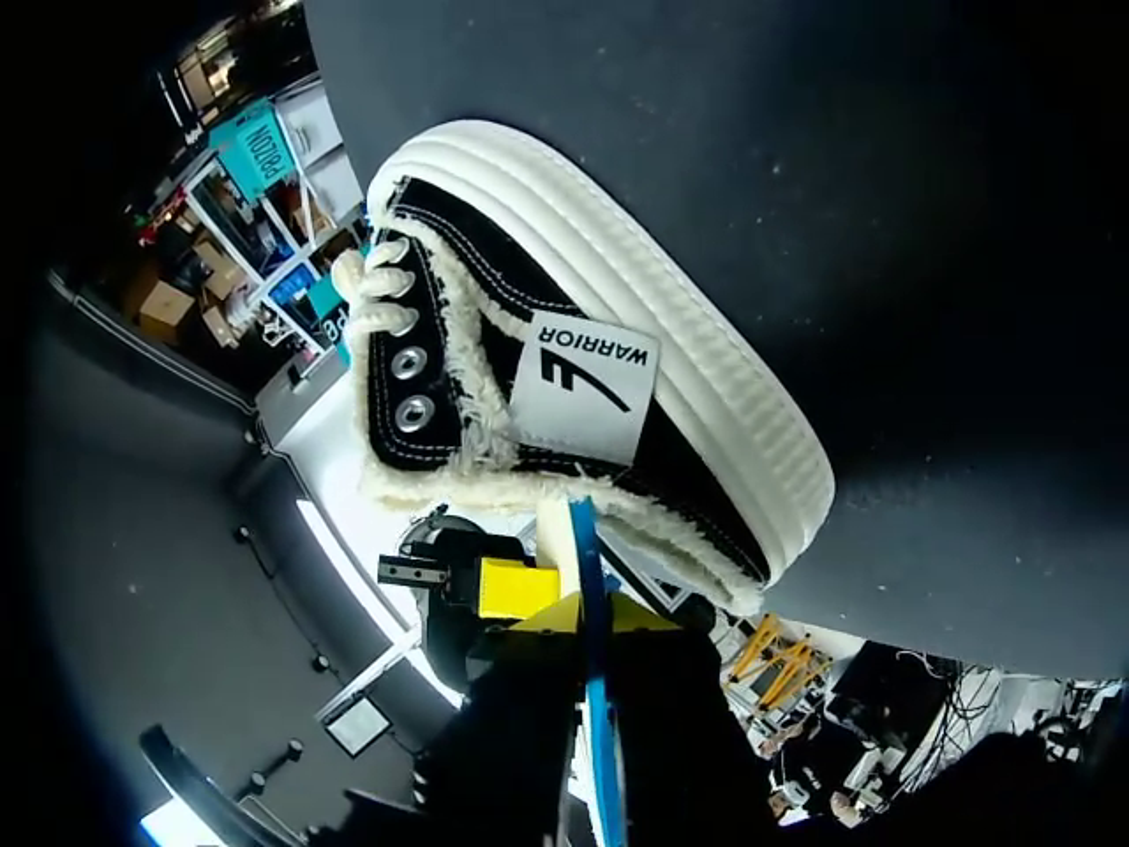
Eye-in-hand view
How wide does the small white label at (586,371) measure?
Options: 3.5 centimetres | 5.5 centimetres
3.5 centimetres
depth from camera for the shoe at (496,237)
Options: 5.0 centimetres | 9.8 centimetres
9.8 centimetres
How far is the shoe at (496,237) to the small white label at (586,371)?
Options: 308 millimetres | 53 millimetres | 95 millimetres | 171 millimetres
53 millimetres
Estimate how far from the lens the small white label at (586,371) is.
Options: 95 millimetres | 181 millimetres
95 millimetres
